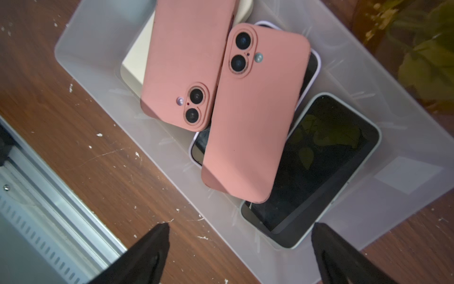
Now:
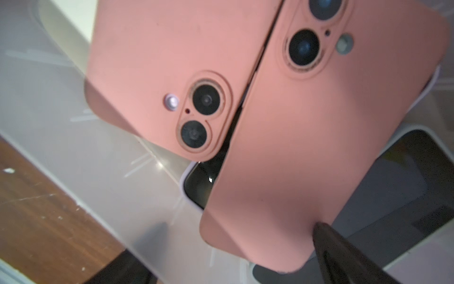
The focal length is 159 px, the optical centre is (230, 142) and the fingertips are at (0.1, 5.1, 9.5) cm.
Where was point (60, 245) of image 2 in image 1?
[122, 188]
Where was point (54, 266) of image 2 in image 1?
[117, 205]
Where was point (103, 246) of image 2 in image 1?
[149, 186]
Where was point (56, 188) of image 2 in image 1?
[125, 144]
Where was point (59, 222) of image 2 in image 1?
[124, 169]
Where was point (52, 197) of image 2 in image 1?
[121, 151]
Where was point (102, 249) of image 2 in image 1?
[148, 189]
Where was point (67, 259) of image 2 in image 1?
[126, 199]
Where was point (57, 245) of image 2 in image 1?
[120, 188]
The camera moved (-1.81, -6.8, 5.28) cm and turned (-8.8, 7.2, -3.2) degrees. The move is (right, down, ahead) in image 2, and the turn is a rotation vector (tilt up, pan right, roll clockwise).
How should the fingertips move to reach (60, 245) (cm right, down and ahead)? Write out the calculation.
Match in image 1: (122, 188)
Lens distortion: small
With the camera's turn undone = (122, 188) rotated by (8.8, -7.2, 3.2) degrees = (92, 159)
Disparity in y = 159 − 245 = -86 px
Pixels from centre = 159 − 142 = 17 px
Depth = (focal length × move down − pixels from centre × move ahead) ÷ disparity = (159 × (-6.8) − 17 × 5.28) ÷ (-86) = (-1081.2 − 89.76) ÷ (-86) = -1170.96 ÷ (-86) = 13.6 cm
Right of the camera ≈ -14.6 cm
Down from the camera ≈ 8.2 cm
From the fingertips = (right, down, depth) − fingertips = (-14.6, 8.2, 13.6) − (0.1, 5.1, 9.5) = (-14.7, 3.1, 4.1) cm
Is that point where the fingertips would close? no
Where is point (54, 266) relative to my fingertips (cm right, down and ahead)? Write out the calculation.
Match in image 1: (117, 205)
Lens distortion: small
With the camera's turn undone = (117, 205) rotated by (8.8, -7.2, 3.2) degrees = (87, 176)
Disparity in y = 176 − 266 = -90 px
Pixels from centre = 176 − 142 = 34 px
Depth = (focal length × move down − pixels from centre × move ahead) ÷ disparity = (159 × (-6.8) − 34 × 5.28) ÷ (-90) = (-1081.2 − 179.52) ÷ (-90) = -1260.72 ÷ (-90) = 14.0 cm
Right of the camera ≈ -15.6 cm
Down from the camera ≈ 10.2 cm
From the fingertips = (right, down, depth) − fingertips = (-15.6, 10.2, 14.0) − (0.1, 5.1, 9.5) = (-15.7, 5.1, 4.5) cm
Is that point where the fingertips would close? no
